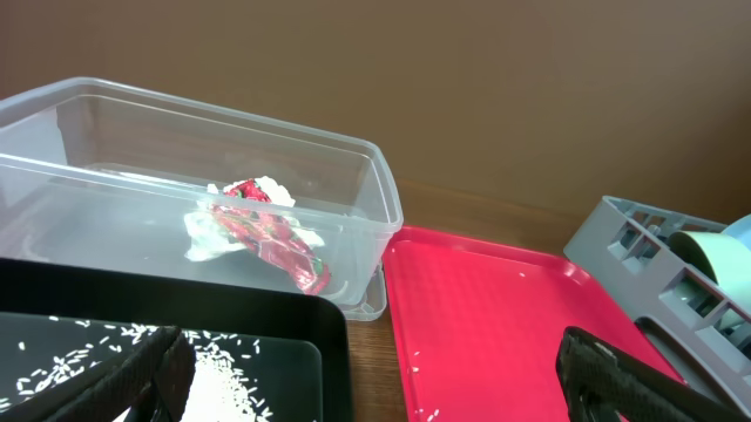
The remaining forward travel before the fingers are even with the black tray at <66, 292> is 13.5 cm.
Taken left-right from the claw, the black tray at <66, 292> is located 21.0 cm to the left.
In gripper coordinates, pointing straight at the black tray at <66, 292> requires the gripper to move down.
